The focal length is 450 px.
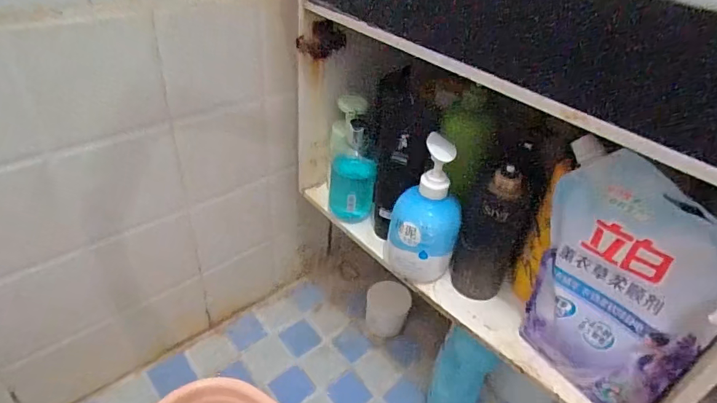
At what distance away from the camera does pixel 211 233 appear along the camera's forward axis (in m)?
0.77

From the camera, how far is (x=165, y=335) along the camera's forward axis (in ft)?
2.68

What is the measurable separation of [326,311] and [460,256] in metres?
0.45

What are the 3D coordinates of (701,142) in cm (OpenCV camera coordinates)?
(23.4, -4.1, 30.5)

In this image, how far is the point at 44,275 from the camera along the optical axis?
62.8 cm

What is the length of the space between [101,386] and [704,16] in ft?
3.02

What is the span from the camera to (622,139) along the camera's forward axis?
0.35 metres

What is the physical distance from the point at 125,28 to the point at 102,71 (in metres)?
0.06

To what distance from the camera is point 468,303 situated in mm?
586

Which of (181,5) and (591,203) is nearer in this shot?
(591,203)

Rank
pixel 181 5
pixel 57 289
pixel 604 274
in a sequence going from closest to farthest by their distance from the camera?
pixel 604 274
pixel 181 5
pixel 57 289

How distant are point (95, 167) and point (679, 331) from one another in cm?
68.8

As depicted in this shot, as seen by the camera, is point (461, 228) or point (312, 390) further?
point (312, 390)

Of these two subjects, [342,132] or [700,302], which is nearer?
[700,302]

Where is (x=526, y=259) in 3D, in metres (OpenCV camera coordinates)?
(0.213, 0.074, 0.568)

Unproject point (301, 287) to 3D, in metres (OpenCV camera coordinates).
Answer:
(-0.125, 0.190, 0.985)

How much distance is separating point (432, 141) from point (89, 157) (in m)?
0.44

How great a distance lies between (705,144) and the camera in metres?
0.30

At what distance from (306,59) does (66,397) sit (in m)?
0.66

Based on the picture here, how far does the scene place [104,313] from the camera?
2.348 ft

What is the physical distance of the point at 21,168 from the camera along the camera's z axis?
532mm

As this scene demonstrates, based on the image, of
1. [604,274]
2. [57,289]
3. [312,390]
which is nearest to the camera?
[604,274]

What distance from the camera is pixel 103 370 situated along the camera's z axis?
29.73 inches
